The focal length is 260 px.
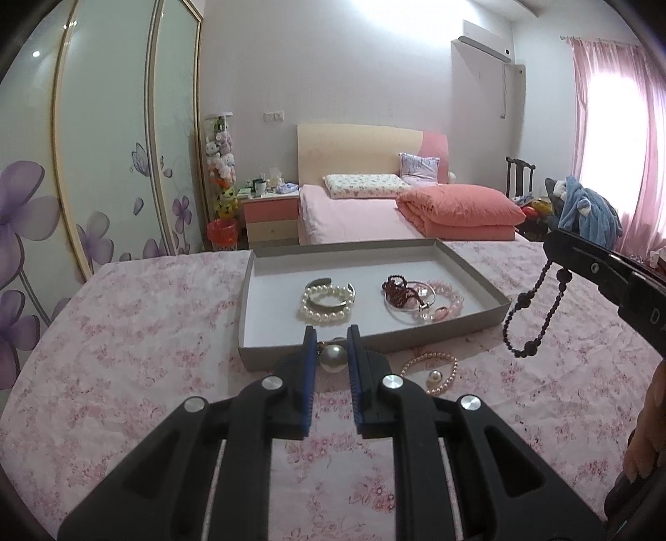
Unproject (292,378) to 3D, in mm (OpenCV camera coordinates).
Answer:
(-14, 38, 85)

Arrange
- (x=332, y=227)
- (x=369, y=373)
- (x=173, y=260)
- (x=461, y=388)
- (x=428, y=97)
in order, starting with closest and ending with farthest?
1. (x=369, y=373)
2. (x=461, y=388)
3. (x=173, y=260)
4. (x=332, y=227)
5. (x=428, y=97)

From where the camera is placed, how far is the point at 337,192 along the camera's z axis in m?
1.832

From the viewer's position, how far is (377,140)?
6.814 ft

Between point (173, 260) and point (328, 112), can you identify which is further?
point (328, 112)

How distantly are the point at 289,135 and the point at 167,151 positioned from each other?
107.5cm

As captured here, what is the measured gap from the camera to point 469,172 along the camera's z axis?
2411mm

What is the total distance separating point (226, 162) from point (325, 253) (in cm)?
186.8

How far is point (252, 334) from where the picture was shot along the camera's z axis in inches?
10.87

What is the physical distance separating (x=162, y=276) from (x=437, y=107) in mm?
2694

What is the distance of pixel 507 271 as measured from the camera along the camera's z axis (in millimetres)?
411

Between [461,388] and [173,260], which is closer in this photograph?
[461,388]

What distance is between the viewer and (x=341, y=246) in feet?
1.366

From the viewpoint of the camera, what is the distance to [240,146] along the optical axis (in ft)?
6.408

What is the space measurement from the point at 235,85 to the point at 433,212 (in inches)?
76.18

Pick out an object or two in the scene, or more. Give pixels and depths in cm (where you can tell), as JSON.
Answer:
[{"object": "flowered wardrobe", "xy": [104, 167]}, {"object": "large pearl", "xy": [333, 359], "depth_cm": 11.5}, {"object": "dark bead strand", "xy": [537, 308]}, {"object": "metal bangle", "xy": [329, 302]}, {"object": "pink bed", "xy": [358, 217], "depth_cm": 152.5}, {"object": "pink floral cloth", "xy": [137, 375], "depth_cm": 20.4}]

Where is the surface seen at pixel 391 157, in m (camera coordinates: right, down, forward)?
(0.549, -1.057, 2.164)

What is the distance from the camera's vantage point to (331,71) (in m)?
1.747
